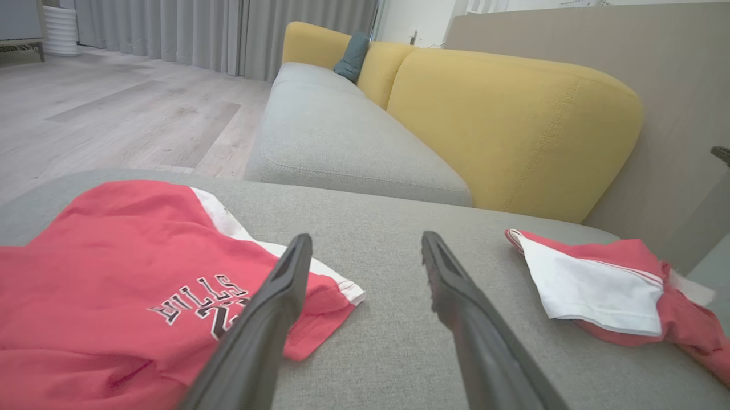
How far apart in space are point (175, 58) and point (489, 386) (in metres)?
4.009

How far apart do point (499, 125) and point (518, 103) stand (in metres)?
0.066

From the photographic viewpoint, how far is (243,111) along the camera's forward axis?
1.981 m

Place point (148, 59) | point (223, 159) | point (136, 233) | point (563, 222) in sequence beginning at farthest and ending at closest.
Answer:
1. point (148, 59)
2. point (223, 159)
3. point (563, 222)
4. point (136, 233)

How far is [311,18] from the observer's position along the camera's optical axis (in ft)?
10.108

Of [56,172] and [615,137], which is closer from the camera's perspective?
[615,137]

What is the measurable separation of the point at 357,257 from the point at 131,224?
0.655 feet

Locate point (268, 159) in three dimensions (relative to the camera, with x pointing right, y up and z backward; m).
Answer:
(-0.202, 0.122, -0.583)

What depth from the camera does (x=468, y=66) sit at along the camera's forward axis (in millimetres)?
912

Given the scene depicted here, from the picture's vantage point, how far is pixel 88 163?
971 mm

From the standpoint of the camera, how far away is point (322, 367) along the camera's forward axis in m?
0.189

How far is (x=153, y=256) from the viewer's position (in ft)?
0.646

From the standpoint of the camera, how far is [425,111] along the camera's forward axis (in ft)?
3.716

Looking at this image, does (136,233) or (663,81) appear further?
(663,81)

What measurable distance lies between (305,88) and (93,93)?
4.731 ft

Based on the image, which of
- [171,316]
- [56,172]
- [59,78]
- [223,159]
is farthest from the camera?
[59,78]

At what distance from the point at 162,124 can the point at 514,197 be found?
1.673m

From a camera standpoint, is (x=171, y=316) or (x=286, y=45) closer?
(x=171, y=316)

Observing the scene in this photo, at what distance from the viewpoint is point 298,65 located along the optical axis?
2139 mm

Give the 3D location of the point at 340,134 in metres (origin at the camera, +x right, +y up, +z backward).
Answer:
(-0.062, 0.219, -0.728)

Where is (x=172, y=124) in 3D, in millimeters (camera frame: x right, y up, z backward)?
(-1022, 495, -1453)

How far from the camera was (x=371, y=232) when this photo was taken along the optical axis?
341mm

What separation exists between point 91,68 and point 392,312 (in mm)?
3084
